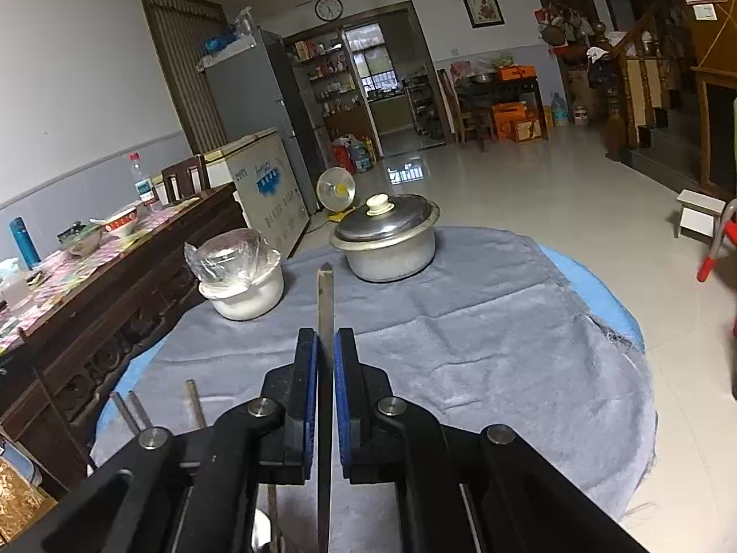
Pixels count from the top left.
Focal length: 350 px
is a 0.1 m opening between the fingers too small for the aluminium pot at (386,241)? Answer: yes
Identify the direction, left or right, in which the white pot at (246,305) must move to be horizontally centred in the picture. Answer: right
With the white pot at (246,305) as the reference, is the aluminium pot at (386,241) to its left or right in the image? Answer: right
